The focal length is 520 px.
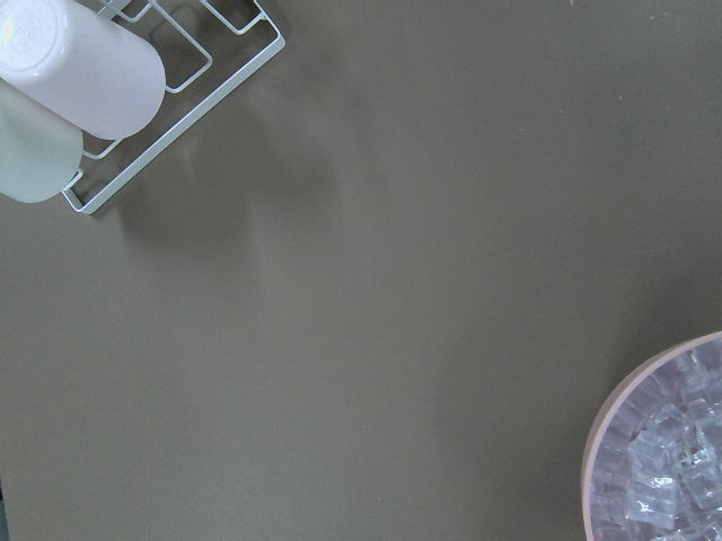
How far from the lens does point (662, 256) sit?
0.376 m

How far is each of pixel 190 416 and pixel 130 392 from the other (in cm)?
5.7

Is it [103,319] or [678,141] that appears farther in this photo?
[103,319]

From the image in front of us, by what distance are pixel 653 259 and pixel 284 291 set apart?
0.276 metres

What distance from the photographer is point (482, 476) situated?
0.388m

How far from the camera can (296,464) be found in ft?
1.349

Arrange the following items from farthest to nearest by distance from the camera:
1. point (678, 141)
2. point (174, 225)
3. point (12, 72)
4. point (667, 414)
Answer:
point (174, 225) > point (678, 141) > point (667, 414) > point (12, 72)

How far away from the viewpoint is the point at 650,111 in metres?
0.383

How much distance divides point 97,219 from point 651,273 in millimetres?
444

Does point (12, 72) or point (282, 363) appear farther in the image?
point (282, 363)

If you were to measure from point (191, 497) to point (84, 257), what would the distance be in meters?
0.221

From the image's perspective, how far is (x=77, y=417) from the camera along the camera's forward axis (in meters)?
0.444

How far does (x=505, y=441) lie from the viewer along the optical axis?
387 millimetres

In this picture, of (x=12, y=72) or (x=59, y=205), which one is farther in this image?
(x=59, y=205)

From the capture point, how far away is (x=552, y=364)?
1.261 ft

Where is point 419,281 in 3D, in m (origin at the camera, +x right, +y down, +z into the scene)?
(0.044, 0.006, 0.403)

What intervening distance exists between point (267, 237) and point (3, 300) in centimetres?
24.9

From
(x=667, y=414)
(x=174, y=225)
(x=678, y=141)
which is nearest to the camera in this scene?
(x=667, y=414)

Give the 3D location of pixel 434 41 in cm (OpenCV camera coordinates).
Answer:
(5.8, -18.3, 41.2)

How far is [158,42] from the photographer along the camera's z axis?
44.7cm

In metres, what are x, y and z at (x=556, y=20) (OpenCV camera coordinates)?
(0.148, -0.192, 0.397)

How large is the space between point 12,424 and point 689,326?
55.0 cm

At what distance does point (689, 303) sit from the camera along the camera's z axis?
1.219 feet
